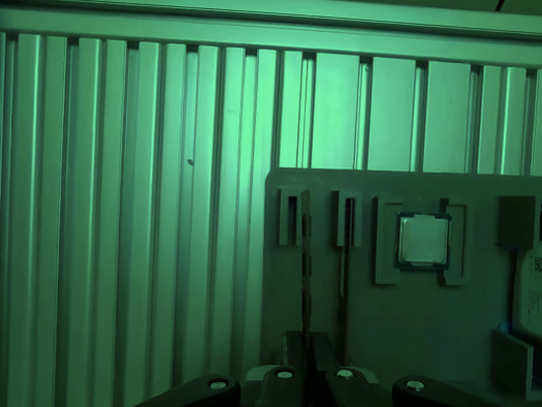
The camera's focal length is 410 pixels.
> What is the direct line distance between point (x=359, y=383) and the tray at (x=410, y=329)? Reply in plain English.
About 186 mm apart.
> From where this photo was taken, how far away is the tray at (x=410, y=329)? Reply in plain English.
About 274 mm from the camera.
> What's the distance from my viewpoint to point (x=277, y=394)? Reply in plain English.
Roughly 100 mm.
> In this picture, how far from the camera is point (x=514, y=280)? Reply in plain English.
The depth is 275 mm.
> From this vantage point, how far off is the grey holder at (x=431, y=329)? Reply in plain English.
274 mm or so.
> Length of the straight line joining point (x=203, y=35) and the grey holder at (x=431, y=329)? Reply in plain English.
Around 253 mm.
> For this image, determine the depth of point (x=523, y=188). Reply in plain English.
Depth: 277 mm.
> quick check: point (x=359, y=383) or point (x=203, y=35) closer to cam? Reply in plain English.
Point (x=359, y=383) is nearer the lens.
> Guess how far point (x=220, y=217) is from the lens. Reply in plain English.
Close to 278 mm.
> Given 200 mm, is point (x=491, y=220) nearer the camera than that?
no
